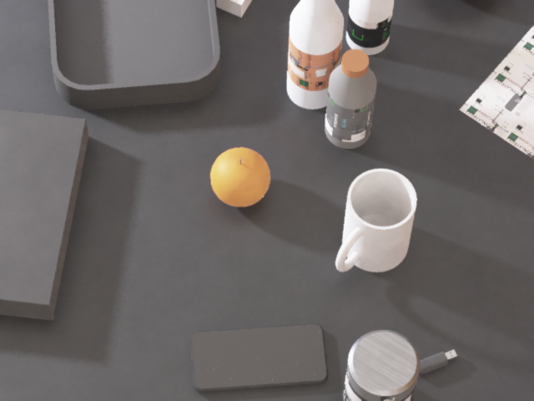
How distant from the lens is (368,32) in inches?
83.19

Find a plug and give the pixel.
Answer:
(436,361)

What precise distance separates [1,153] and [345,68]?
0.40m

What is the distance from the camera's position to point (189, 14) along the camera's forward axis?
2.17 meters

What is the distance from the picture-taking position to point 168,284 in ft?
6.57

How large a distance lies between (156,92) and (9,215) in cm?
23.2

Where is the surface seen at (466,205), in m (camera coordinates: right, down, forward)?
(0.228, 0.006, 2.056)

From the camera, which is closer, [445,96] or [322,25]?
[322,25]

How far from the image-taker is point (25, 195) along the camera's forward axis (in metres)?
2.01

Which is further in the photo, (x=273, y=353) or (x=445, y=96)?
(x=445, y=96)

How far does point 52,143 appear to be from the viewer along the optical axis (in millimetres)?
2041

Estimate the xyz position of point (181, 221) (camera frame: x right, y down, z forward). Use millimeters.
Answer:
(-97, 24, 2040)

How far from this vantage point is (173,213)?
2.04m

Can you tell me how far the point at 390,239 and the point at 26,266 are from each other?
1.304 ft

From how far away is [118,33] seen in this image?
2158mm

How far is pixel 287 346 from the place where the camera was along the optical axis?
6.427 ft

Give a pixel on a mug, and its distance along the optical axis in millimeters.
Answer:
(377,208), 2032 millimeters

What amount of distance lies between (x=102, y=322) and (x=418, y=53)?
0.51 meters
